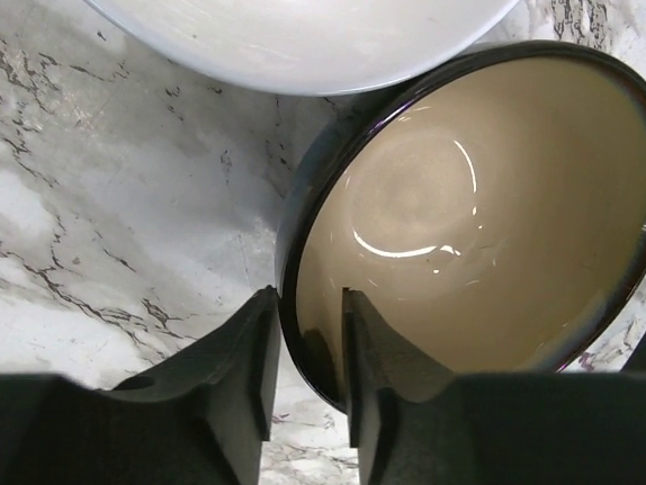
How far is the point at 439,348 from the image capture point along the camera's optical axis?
170 mm

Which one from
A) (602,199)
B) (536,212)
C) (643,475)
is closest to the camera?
(643,475)

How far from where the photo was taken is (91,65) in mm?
134

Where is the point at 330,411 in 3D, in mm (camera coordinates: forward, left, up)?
(236, -4, -90)

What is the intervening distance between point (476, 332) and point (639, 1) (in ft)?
0.483

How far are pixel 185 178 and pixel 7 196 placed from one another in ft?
0.184

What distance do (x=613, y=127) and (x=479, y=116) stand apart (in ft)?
0.135

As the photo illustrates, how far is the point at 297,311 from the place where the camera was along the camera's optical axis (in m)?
0.118

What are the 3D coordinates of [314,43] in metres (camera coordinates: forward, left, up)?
(0.098, 0.002, 0.044)

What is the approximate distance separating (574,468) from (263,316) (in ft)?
0.302

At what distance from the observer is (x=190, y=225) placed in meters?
0.166

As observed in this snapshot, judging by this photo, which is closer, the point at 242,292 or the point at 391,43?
the point at 391,43

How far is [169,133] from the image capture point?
14.9 cm

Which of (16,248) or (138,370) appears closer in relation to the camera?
(16,248)

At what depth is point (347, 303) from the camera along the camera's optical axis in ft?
0.415

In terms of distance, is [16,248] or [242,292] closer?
[16,248]

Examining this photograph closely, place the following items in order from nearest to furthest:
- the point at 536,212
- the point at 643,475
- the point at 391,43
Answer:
the point at 643,475
the point at 391,43
the point at 536,212

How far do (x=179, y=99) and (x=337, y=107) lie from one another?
0.177ft

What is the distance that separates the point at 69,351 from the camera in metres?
0.177

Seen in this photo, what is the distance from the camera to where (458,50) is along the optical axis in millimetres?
93

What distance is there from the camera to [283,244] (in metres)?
0.113

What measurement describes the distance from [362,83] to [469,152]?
9.0cm

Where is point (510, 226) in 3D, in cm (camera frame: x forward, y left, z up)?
(17.2, -7.4, 0.6)
